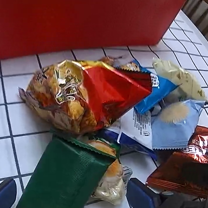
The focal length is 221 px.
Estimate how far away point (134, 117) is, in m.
0.23
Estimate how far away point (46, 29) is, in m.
0.23
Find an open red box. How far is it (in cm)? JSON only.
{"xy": [72, 16], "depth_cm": 22.0}
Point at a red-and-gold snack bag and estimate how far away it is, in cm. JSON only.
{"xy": [83, 95], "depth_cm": 16.6}
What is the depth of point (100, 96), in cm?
17.5
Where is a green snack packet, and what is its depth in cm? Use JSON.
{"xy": [66, 186], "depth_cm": 16.1}
